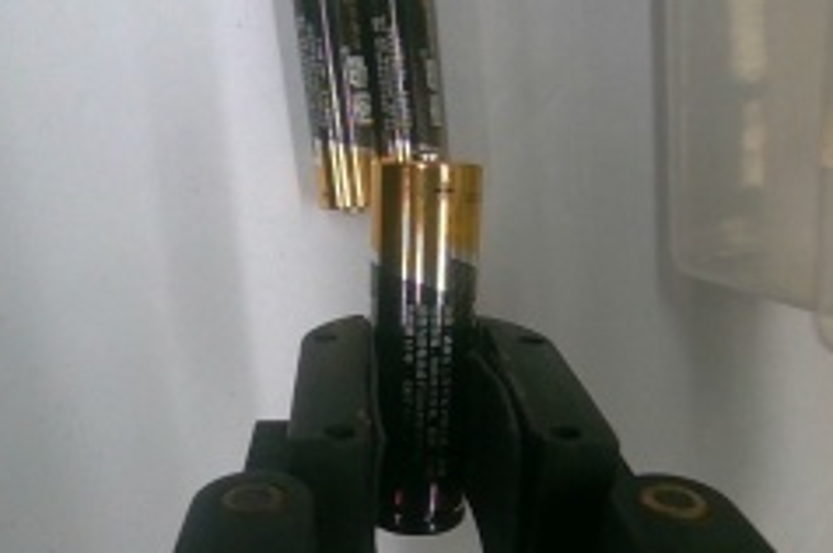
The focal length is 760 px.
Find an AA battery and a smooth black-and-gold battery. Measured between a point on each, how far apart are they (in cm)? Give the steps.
AA battery: pixel (327, 5), depth ≈ 15.3 cm
Smooth black-and-gold battery: pixel (425, 204), depth ≈ 8.4 cm
Gap across the image ≈ 5.6 cm
Depth gap = 15.3 − 8.4 = 6.9 cm
Total distance = √(gap across the image² + depth gap²) = √(5.6² + 6.9²) = 8.9 cm
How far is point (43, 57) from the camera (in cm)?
16.1
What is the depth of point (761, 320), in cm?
19.1
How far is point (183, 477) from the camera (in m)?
0.187
